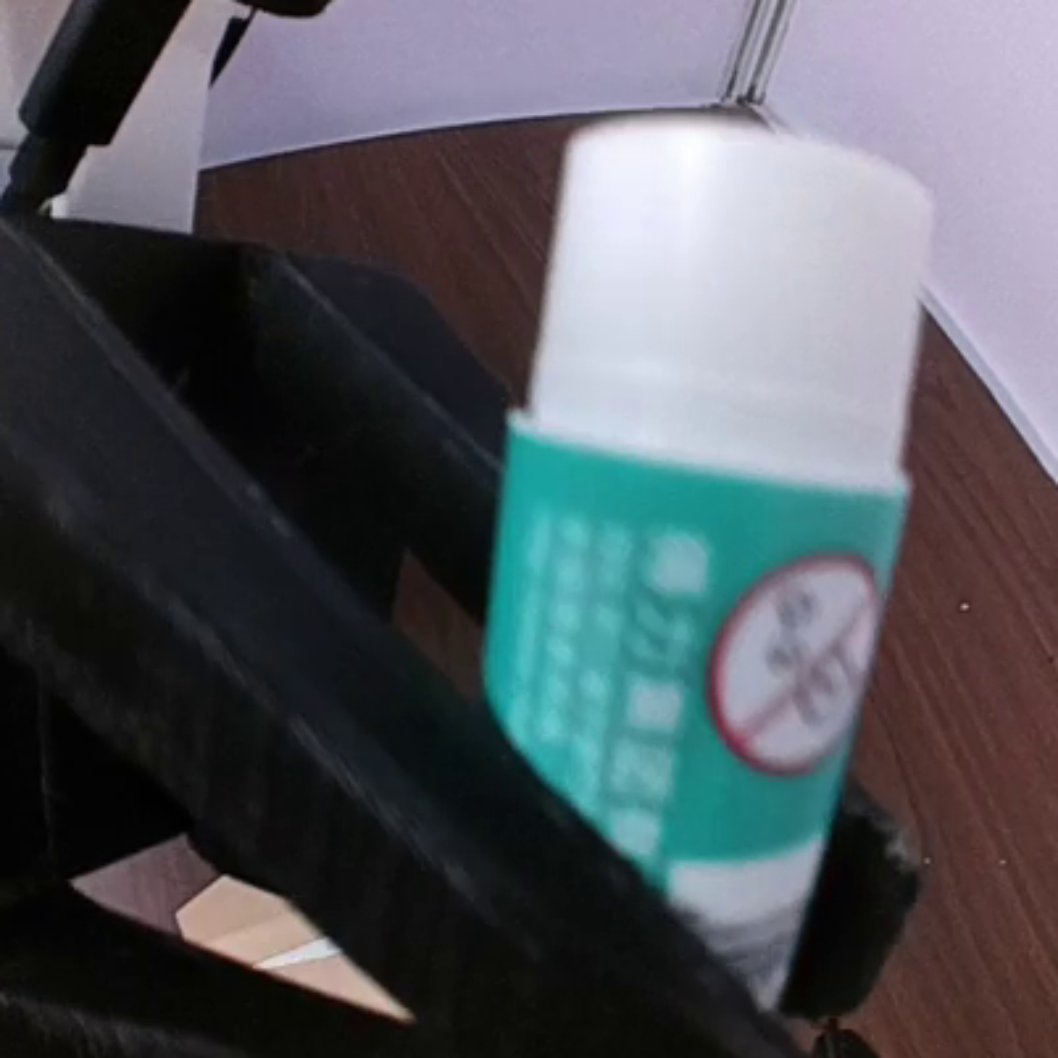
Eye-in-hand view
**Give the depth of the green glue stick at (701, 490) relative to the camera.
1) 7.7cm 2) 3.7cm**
2

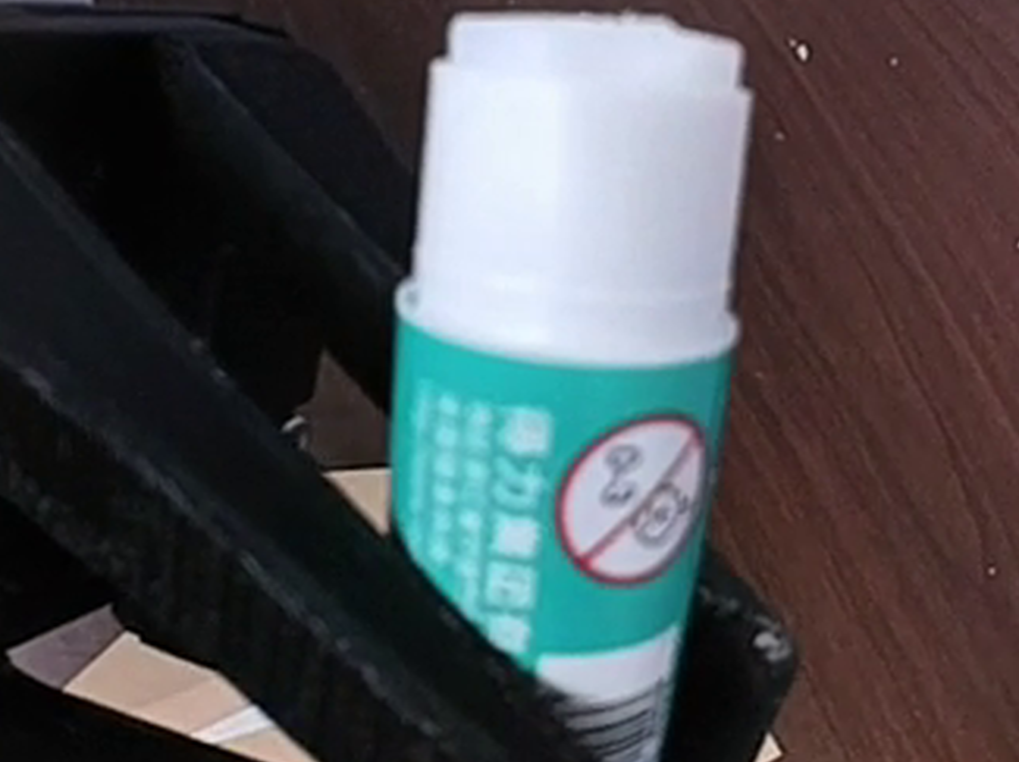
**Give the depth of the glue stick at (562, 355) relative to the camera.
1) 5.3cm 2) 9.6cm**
1

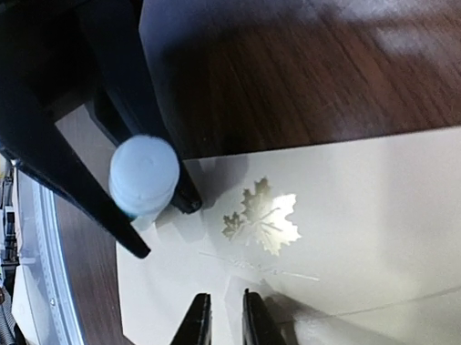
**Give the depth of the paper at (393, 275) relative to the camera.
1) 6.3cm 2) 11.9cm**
1

